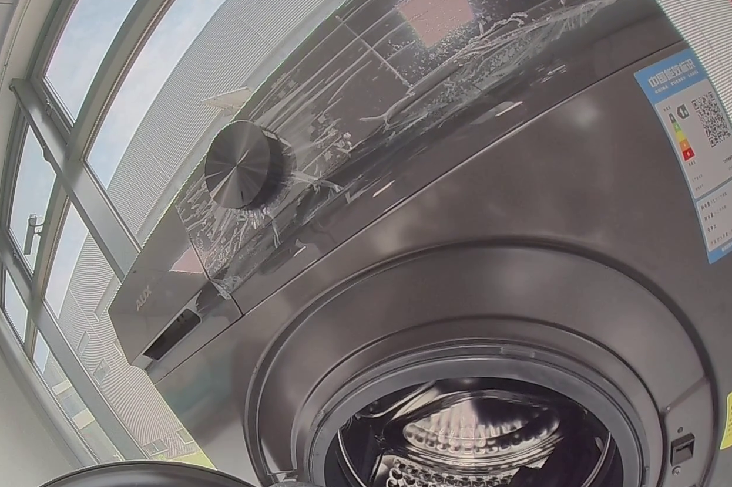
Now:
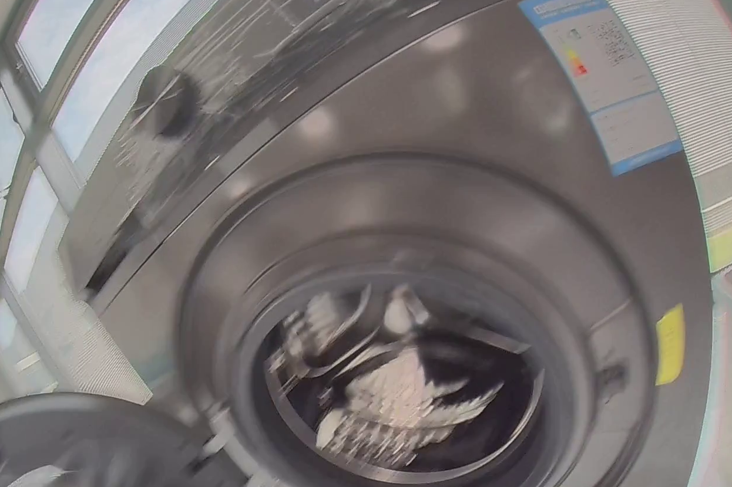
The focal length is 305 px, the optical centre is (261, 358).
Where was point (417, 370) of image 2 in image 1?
[475, 414]
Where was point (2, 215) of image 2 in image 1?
[38, 248]
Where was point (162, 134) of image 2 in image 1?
[248, 205]
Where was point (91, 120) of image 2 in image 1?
[124, 156]
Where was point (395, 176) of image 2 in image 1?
[506, 271]
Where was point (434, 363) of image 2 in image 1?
[492, 406]
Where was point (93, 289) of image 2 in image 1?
[154, 356]
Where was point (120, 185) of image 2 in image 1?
[189, 254]
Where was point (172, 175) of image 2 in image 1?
[254, 252]
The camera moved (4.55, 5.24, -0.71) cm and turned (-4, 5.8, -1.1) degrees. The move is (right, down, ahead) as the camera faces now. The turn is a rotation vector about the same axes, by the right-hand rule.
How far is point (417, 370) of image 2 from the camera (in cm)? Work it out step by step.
Match in image 1: (475, 414)
Lens distortion: too large to triangulate
Depth by eye: about 52.2 cm
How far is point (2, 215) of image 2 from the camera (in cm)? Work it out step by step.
Match in image 1: (38, 248)
Lens distortion: too large to triangulate
Depth by eye: about 184.0 cm
